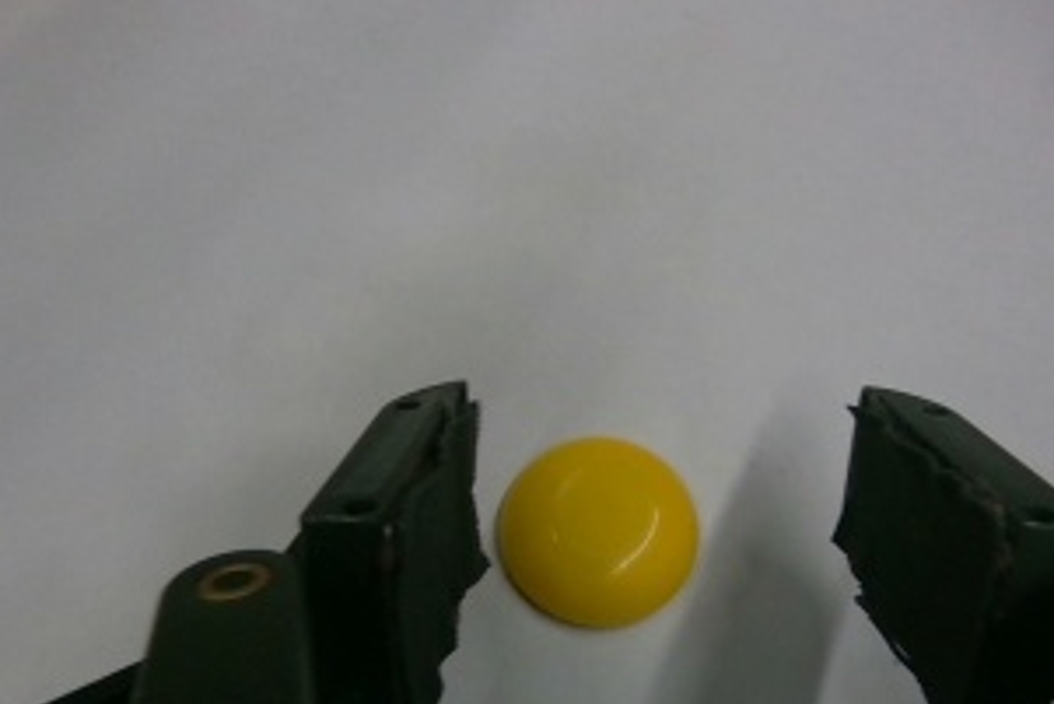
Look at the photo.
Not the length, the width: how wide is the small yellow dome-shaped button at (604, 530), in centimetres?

2.8 cm

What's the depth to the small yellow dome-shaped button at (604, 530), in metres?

0.110 m

